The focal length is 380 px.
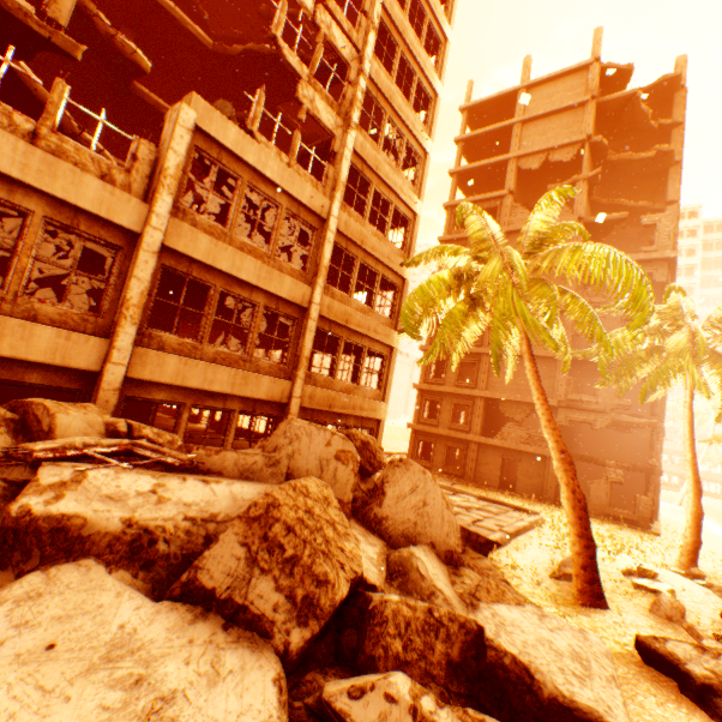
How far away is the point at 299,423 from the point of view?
6.15 meters

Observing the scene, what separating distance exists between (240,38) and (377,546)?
21102 millimetres

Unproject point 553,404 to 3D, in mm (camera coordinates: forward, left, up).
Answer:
(23708, -12006, -2710)

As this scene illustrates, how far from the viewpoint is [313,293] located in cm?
1209

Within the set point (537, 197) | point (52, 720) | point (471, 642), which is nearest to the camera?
point (52, 720)

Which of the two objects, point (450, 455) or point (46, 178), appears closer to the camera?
point (46, 178)

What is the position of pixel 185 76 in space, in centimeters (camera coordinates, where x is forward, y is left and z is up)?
(1574, 724, 1176)

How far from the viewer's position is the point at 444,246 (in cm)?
1377

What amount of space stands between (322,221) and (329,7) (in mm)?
6767

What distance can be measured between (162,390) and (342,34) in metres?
12.8

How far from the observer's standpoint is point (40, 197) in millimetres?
7001

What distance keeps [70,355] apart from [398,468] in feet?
21.8

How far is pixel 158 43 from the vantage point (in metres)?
14.4

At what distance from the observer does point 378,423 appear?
15.6 metres

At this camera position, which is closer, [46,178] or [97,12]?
[46,178]

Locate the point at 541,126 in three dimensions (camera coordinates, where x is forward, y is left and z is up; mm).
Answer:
(28487, -13741, 17847)

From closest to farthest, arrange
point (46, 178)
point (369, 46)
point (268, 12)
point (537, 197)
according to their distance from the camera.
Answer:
point (46, 178)
point (369, 46)
point (268, 12)
point (537, 197)

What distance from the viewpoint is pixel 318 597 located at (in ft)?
11.8

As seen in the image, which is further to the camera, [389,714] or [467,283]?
[467,283]

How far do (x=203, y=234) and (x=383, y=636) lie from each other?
886cm

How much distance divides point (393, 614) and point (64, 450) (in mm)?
4537

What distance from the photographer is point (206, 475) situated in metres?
5.67

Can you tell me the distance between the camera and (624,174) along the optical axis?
2826 cm
